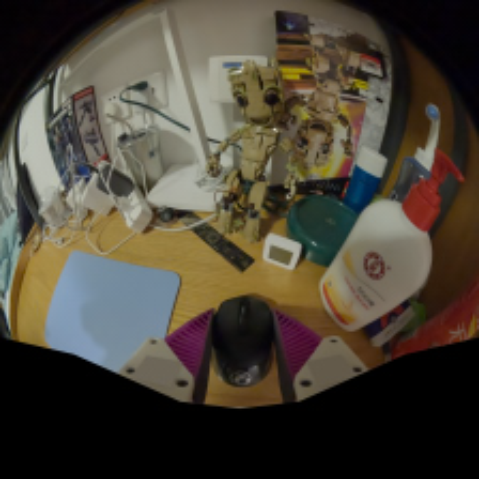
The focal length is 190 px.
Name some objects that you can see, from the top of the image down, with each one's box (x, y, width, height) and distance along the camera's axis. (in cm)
- wooden robot figure: [207, 60, 80, 182]; 16.4 cm
- wooden robot figure: [280, 79, 73, 120]; 25.4 cm
- blue bottle with white cap: [342, 145, 45, 69]; 20.4 cm
- white power adapter: [81, 173, 32, 43]; 27.1 cm
- green round container: [287, 195, 70, 72]; 24.1 cm
- small white digital clock: [263, 233, 39, 36]; 22.0 cm

